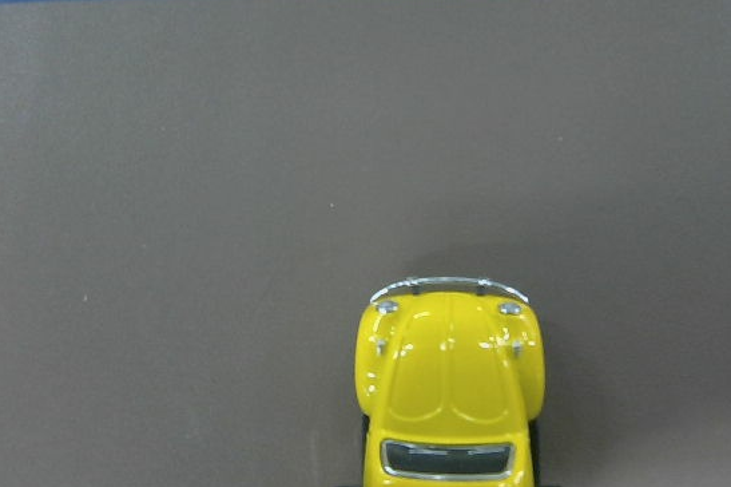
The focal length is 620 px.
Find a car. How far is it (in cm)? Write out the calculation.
Position in the image: (448, 349)
Edges: (356, 390), (544, 390)
Apparent size = 544 − 356 = 188 px
Real size ≈ 4.4 cm
Depth = focal length × real size ÷ apparent size = 620 × 4.4 ÷ 188 = 14.5 cm
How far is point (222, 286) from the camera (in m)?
0.189
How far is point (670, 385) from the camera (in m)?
0.180
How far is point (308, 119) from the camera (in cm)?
20.3
